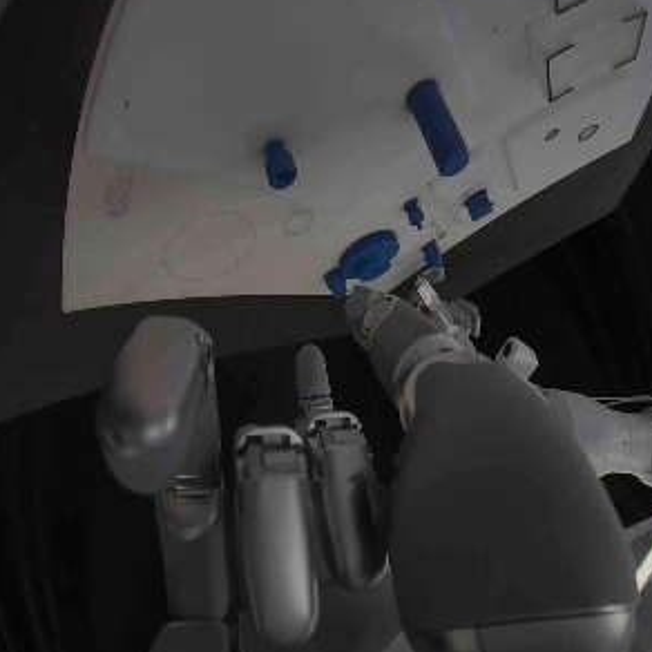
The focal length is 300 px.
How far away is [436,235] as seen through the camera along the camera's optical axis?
329mm

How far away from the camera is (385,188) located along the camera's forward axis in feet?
0.714

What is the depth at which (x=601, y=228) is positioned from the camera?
97.1 centimetres

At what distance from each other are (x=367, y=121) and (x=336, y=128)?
0.016 metres

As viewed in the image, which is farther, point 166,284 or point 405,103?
point 166,284

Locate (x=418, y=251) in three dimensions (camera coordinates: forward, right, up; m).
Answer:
(0.355, 0.110, 0.076)

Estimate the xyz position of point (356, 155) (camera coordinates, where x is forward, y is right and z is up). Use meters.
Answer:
(0.156, 0.014, 0.075)

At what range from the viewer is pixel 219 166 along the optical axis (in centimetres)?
12.8

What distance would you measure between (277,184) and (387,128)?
62mm

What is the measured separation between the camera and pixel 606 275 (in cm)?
96.5

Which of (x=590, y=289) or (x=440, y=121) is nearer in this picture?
(x=440, y=121)

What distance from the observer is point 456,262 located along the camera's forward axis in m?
0.463

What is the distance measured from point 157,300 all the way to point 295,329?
0.798ft

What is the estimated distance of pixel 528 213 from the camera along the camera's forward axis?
36.2 cm

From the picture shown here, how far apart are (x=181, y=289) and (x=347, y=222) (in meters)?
0.133

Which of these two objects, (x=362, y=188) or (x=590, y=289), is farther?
(x=590, y=289)

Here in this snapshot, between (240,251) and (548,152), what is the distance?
0.270 metres

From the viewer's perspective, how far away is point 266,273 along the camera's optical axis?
25.9 cm

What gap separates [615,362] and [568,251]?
474 millimetres

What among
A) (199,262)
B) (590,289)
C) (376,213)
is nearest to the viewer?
(199,262)

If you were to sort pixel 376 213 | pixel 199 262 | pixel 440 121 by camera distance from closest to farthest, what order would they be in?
pixel 440 121, pixel 199 262, pixel 376 213

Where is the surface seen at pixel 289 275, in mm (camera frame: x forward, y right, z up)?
(280, -34, 37)

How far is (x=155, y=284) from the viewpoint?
0.644 ft
